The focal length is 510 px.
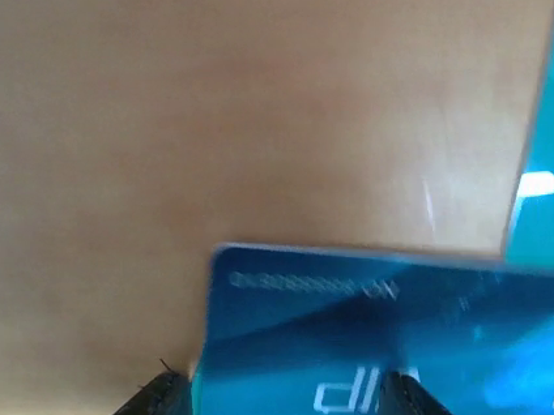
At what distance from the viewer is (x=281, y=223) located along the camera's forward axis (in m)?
0.080

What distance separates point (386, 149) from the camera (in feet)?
0.247

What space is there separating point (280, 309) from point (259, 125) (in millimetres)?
33

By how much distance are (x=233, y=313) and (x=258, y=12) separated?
0.159 ft

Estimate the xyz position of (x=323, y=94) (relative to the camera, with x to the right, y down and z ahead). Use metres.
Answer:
(0.006, -0.016, 0.071)

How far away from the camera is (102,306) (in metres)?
0.085

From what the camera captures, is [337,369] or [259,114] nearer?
[259,114]

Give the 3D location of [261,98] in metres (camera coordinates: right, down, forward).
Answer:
(-0.002, -0.015, 0.071)

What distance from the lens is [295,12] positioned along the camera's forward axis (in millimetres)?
66

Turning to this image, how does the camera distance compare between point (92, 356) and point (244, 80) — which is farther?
point (92, 356)

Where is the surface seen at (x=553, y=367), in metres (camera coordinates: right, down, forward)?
(0.053, 0.031, 0.097)

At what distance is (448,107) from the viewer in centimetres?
7.3

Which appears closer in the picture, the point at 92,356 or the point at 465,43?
the point at 465,43

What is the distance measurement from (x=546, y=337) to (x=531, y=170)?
0.035 m

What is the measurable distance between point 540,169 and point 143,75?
2.36 inches

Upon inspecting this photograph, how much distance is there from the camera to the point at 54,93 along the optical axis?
0.069 m

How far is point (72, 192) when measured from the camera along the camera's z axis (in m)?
0.076

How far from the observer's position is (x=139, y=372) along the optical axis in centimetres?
9.3

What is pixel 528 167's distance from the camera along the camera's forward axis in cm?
7.8
